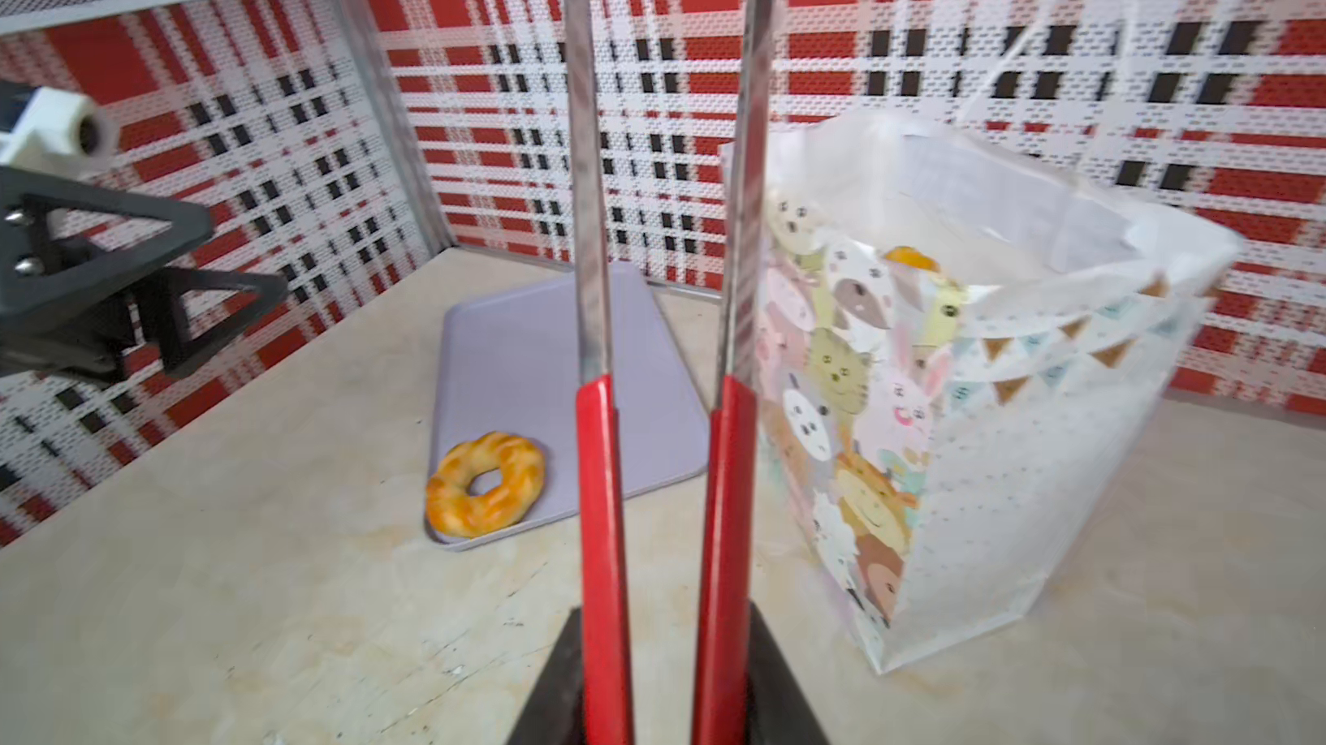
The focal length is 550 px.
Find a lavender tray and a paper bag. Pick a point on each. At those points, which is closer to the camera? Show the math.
Lavender tray: pixel (532, 334), depth ~ 68.7 cm
Paper bag: pixel (970, 403), depth ~ 22.9 cm
Comparison: 22.9 < 68.7
Answer: paper bag
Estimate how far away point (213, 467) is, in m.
0.571
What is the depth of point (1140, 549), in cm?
39.3
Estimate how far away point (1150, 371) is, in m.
0.237
